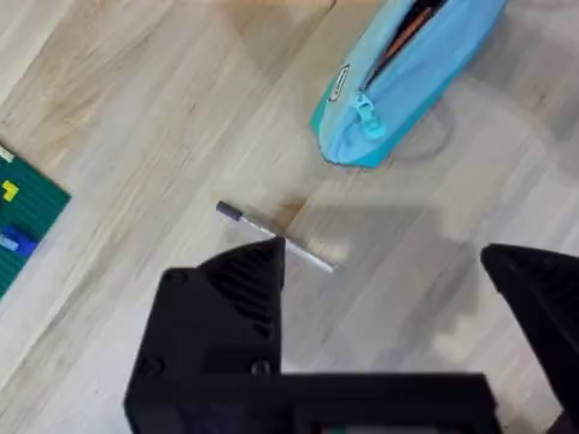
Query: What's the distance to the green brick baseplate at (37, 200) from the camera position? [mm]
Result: 439 mm
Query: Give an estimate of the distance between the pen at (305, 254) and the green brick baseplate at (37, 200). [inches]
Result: 10.8 in
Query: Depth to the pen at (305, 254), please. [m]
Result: 0.410 m
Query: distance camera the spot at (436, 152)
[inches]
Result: 16.2 in
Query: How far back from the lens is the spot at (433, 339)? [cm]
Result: 39.6 cm
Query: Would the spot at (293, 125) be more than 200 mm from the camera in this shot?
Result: Yes
